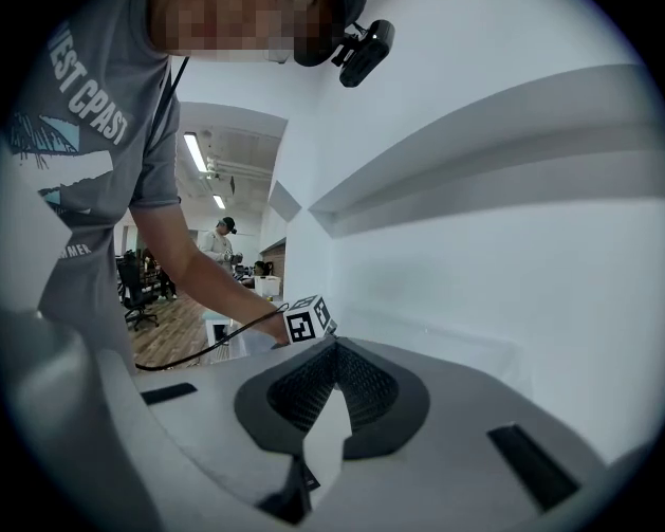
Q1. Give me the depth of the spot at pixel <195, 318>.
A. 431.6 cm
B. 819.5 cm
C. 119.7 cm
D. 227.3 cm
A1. D. 227.3 cm

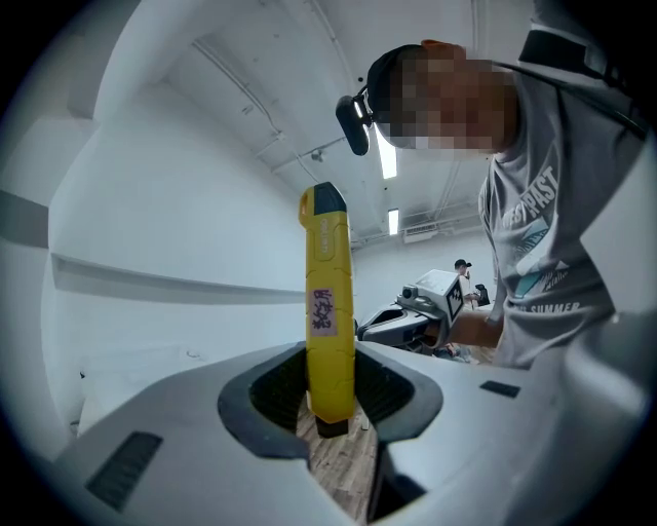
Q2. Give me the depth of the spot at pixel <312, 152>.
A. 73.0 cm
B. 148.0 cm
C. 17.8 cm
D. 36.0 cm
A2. B. 148.0 cm

